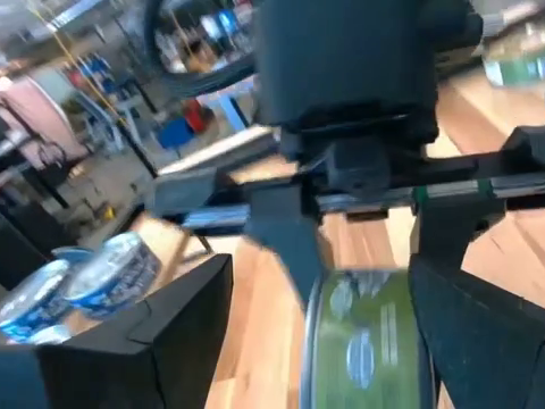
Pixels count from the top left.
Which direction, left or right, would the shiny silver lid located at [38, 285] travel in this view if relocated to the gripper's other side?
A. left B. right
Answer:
B. right
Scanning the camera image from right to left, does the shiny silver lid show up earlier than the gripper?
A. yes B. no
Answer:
B. no
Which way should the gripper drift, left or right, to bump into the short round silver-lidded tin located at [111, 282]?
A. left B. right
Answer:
A. left
